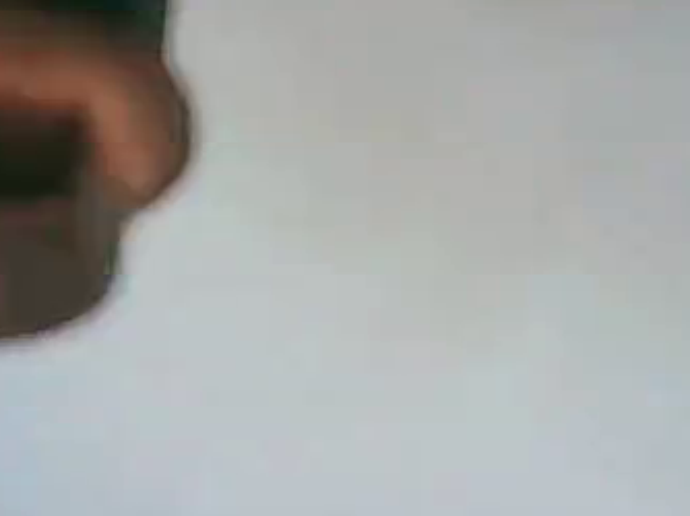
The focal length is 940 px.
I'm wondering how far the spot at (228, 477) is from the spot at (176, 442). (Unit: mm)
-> 16 mm
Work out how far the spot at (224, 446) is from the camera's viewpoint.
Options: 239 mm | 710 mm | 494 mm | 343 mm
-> 239 mm
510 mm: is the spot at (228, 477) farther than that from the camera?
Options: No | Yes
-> No
